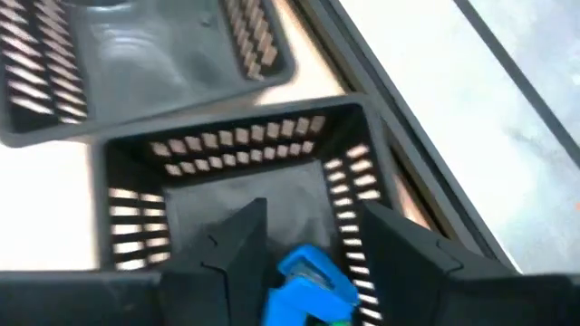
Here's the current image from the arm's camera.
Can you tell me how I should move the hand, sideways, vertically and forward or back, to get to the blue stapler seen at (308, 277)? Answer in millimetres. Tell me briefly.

1mm to the left, 40mm down and 11mm forward, relative to the hand.

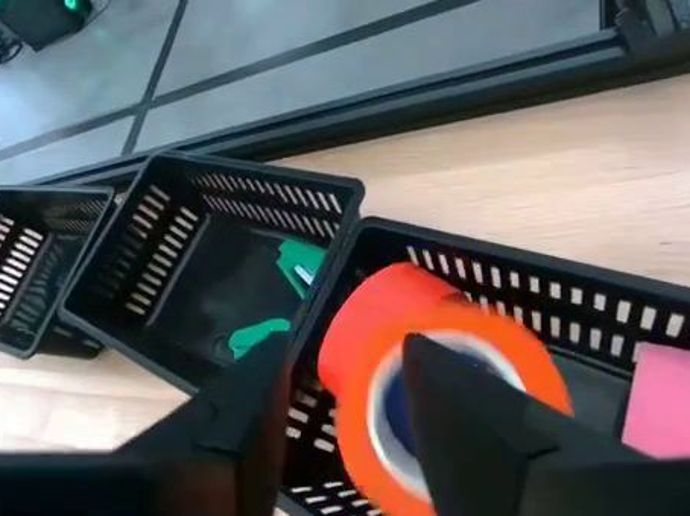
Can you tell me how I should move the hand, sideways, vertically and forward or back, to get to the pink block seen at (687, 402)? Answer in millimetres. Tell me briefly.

84mm to the right, 17mm down and 6mm forward, relative to the hand.

